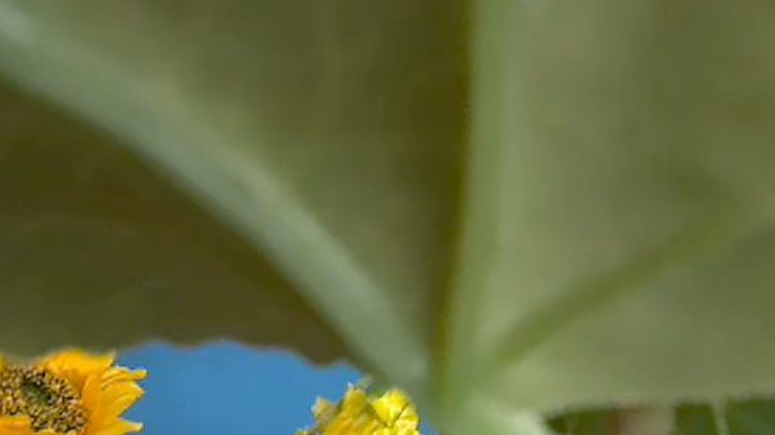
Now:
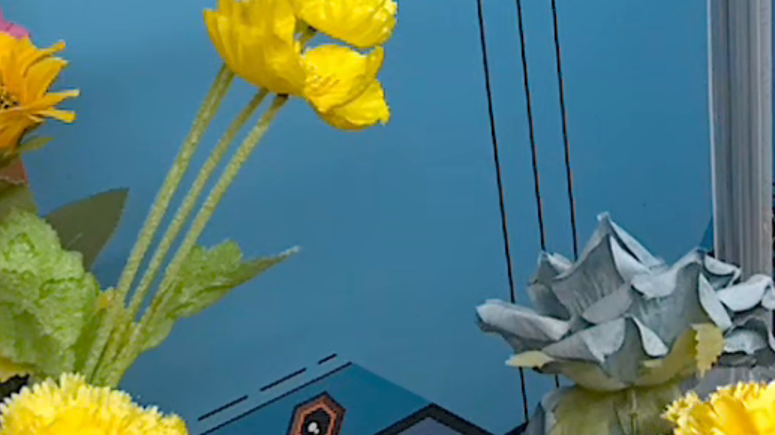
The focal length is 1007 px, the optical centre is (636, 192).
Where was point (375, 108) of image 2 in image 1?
out of view
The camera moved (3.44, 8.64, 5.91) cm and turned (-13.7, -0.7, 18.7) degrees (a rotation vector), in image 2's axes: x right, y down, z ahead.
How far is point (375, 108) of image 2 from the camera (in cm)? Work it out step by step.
Same point in image 1: out of view, so can't triangulate
Depth ≈ 36.1 cm
